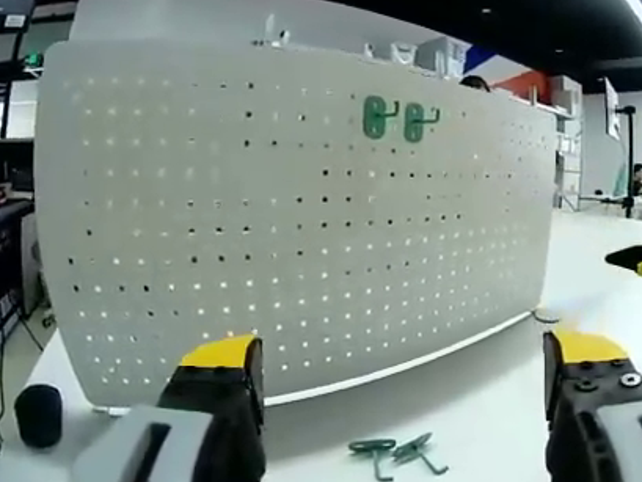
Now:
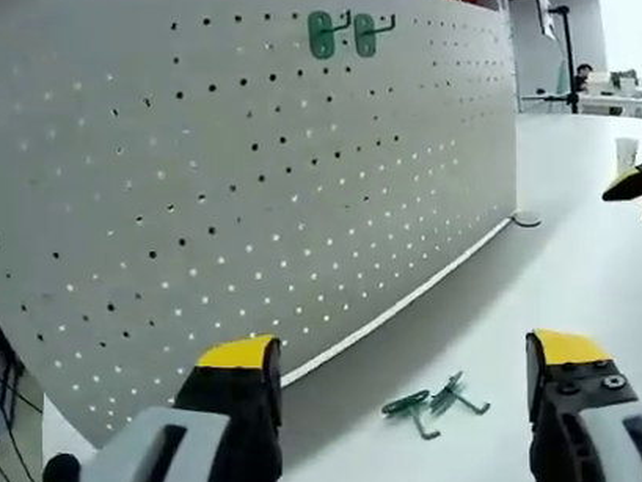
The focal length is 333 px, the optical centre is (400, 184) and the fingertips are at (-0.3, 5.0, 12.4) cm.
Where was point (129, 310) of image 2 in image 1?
[160, 296]
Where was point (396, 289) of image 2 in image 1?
[399, 352]
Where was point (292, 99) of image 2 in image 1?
[340, 168]
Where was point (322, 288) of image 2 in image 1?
[331, 332]
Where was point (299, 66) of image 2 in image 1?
[350, 141]
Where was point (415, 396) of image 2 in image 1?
[381, 441]
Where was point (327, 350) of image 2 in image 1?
[318, 387]
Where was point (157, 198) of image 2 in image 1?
[210, 219]
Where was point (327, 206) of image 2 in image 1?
[351, 264]
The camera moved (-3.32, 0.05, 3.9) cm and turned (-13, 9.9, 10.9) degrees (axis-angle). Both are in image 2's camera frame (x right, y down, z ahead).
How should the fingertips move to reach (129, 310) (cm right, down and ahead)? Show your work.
Match in image 1: (160, 296)
Lens distortion: too large to triangulate
Estimated depth ≈ 17.1 cm
Right of the camera ≈ -20.0 cm
Down from the camera ≈ 9.3 cm
Offset = (right, down, depth) − fingertips = (-20.0, 9.3, 17.1) − (-0.3, 5.0, 12.4) = (-19.7, 4.3, 4.7) cm
Between the fingers? no
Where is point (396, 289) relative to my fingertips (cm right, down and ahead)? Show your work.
Match in image 1: (399, 352)
Lens distortion: too large to triangulate
Estimated depth ≈ 38.2 cm
Right of the camera ≈ -0.5 cm
Down from the camera ≈ 12.5 cm
Offset = (right, down, depth) − fingertips = (-0.5, 12.5, 38.2) − (-0.3, 5.0, 12.4) = (-0.2, 7.5, 25.8) cm
Between the fingers? no
